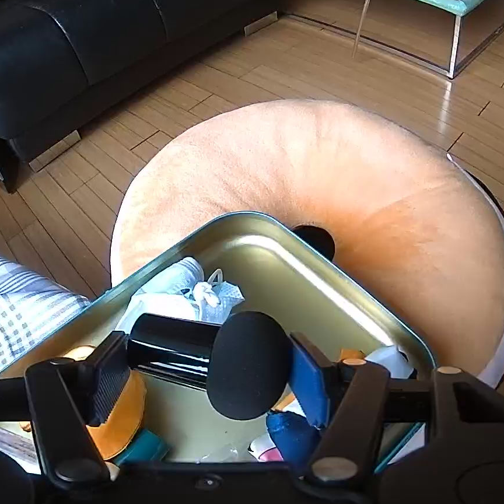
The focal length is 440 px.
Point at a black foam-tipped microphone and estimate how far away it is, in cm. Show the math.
Location: (245, 364)
Edge pixels: (209, 358), (289, 374)
Size in pixels = √((289 − 209)² + (374 − 358)²) = 82 px
Physical size ≈ 2.5 cm
Distance = focal length × physical size / size in pixels = 440 × 2.5 / 82 = 13.4 cm
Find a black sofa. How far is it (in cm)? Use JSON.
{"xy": [117, 11], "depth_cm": 93.1}
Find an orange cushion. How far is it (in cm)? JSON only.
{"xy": [321, 163], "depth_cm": 37.9}
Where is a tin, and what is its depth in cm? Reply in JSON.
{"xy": [347, 284], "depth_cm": 27.4}
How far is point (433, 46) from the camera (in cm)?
107.6
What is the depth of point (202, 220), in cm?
36.6
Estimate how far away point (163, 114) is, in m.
1.11
